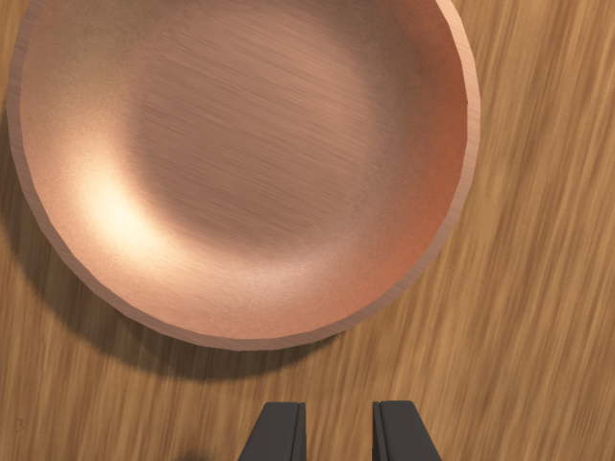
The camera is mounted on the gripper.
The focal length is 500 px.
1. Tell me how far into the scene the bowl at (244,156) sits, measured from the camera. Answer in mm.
Roughly 134 millimeters.
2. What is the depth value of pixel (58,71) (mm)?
It's roughly 124 millimeters from the lens.
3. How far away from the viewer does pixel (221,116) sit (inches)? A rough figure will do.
Looks like 5 inches.
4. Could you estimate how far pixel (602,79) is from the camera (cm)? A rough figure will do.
13 centimeters or so.
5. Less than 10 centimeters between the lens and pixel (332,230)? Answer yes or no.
No.
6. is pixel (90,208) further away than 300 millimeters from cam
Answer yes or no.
No.
